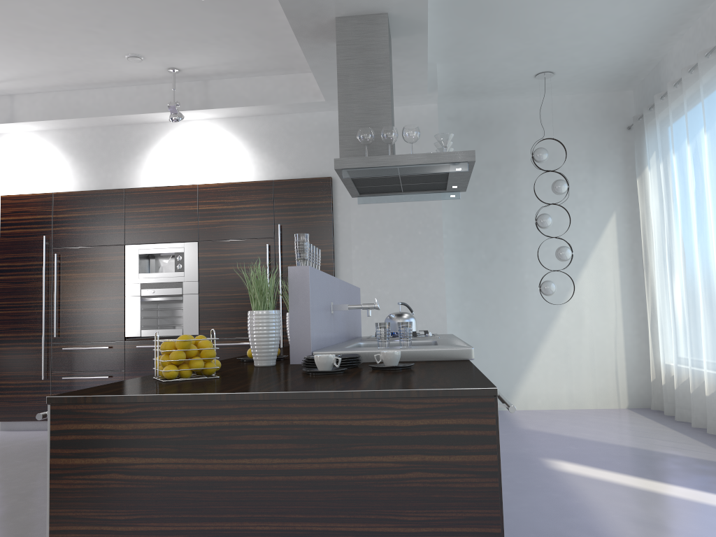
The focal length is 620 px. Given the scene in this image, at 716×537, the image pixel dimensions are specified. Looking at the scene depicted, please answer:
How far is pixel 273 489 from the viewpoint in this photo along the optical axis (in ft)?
5.57

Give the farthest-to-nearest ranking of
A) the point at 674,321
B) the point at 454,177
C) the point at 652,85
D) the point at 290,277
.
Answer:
the point at 652,85, the point at 674,321, the point at 454,177, the point at 290,277

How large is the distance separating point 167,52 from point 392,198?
251 centimetres

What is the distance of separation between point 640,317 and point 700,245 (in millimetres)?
1734

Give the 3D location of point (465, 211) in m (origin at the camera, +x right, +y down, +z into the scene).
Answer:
(1.22, -0.65, 7.03)

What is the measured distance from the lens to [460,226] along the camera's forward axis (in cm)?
703

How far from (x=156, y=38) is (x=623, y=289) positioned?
17.5ft

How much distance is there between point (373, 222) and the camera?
627cm

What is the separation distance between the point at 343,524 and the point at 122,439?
2.18ft

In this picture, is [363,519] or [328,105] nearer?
[363,519]

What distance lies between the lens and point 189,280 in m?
6.37

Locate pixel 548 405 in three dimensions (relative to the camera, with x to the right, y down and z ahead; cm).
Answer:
(208, 149, 677)

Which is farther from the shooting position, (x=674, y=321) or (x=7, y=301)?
(x=7, y=301)

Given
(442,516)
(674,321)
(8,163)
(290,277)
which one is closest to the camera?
(442,516)

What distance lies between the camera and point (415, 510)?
1651mm

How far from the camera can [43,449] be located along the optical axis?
5412mm

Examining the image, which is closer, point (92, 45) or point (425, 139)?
point (92, 45)

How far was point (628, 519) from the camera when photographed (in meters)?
3.12

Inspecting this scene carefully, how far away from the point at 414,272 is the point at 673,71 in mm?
3069

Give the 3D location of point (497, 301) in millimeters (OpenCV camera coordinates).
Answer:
(1556, 370, 6915)

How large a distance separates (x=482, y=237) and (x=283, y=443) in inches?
220

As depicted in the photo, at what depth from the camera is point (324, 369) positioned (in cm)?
226

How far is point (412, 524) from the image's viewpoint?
1649 mm
